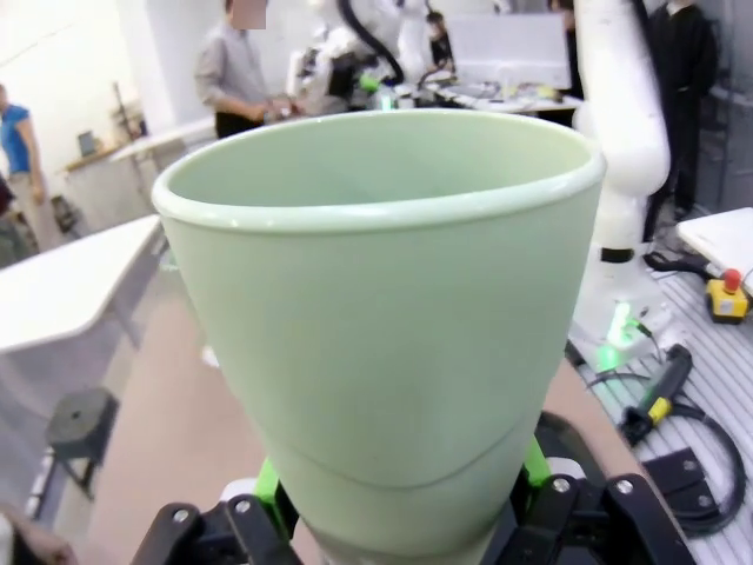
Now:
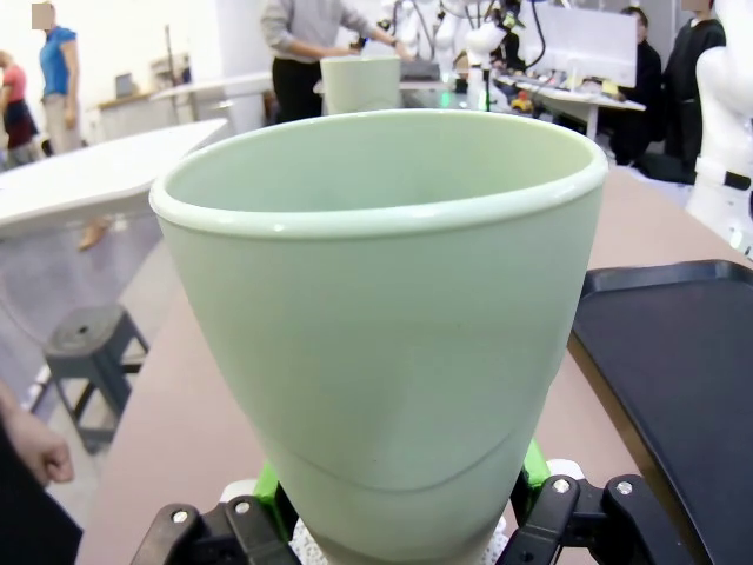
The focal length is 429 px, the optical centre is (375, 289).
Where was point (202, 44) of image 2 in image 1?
[150, 93]
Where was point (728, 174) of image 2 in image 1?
[604, 251]
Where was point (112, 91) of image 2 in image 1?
[76, 149]
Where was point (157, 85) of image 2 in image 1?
[118, 138]
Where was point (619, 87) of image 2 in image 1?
[555, 90]
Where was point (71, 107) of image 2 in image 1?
[36, 183]
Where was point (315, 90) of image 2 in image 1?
hidden
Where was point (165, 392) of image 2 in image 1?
[100, 546]
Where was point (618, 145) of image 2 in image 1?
hidden
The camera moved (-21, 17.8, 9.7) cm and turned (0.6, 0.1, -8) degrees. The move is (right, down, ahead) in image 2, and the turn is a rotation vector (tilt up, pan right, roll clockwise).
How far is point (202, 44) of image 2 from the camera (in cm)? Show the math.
Same point in image 1: (150, 93)
Lens distortion: too large to triangulate
Depth ≈ 291.8 cm
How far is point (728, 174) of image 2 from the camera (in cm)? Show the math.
Same point in image 1: (604, 251)
Lens distortion: too large to triangulate
Depth ≈ 50.1 cm
